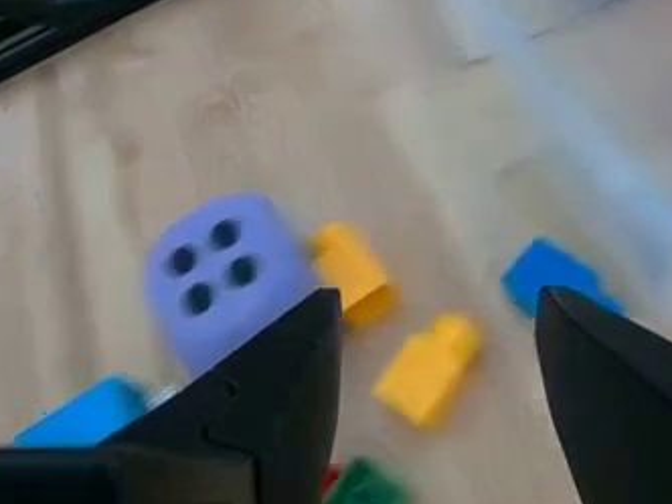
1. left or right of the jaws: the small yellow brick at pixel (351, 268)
Left
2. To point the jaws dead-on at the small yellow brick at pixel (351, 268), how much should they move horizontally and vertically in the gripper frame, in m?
Left by 0.023 meters, down by 0.106 meters
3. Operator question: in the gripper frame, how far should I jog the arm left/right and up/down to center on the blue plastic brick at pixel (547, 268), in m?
Right by 0.078 meters, down by 0.095 meters
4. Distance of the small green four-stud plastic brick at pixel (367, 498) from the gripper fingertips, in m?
0.246 meters
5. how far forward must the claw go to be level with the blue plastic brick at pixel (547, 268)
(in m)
0.207 meters
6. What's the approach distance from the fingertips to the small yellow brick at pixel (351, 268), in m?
0.228 meters
